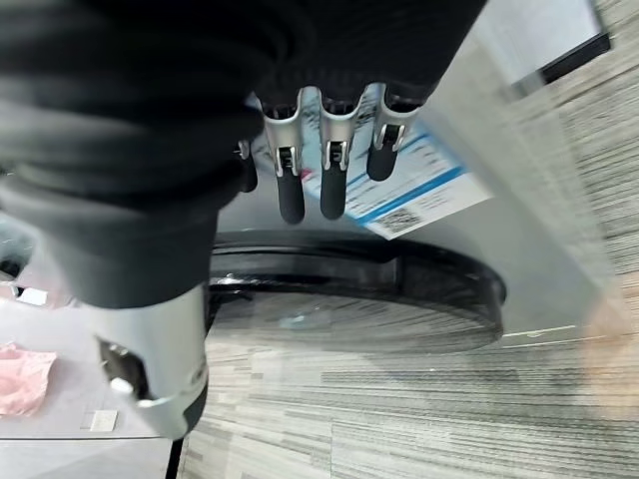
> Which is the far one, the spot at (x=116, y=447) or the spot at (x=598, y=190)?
the spot at (x=116, y=447)
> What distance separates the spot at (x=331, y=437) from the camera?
81.0 centimeters
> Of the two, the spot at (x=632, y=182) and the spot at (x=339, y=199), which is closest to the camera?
the spot at (x=339, y=199)
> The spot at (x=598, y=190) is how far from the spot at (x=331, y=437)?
76.2 centimeters
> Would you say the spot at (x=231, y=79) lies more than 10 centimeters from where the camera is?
no
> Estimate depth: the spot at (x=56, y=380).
116.6 centimeters
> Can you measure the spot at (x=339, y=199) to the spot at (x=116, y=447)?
150.9 centimeters
